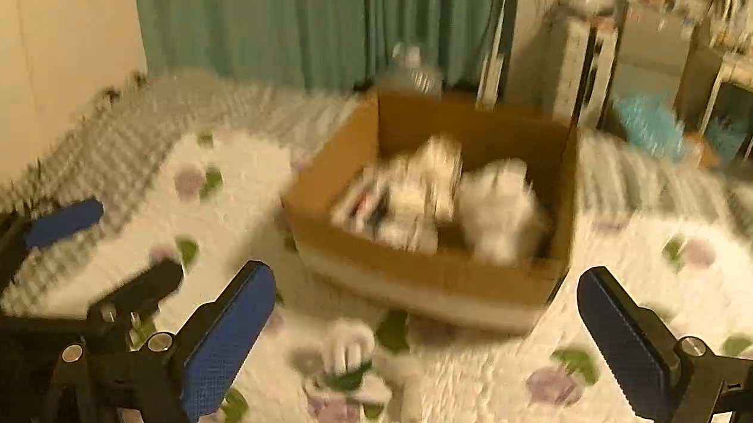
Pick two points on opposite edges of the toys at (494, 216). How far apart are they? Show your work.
True size ≈ 7.0 cm
Endpoints: (461, 230), (537, 199)
Size in the image = √((537 - 461)² + (230 - 199)²) = 82 px
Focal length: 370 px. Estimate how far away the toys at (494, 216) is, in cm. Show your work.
Distance from the camera = focal length × true size / size in the image = 370 × 7.0 / 82 = 31.6 cm
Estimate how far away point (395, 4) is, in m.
1.952
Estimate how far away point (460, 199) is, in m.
0.316
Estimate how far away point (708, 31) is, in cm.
143.5
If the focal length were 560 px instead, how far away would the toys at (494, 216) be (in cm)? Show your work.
Distance from the camera = focal length × true size / size in the image = 560 × 7.0 / 82 = 47.8 cm
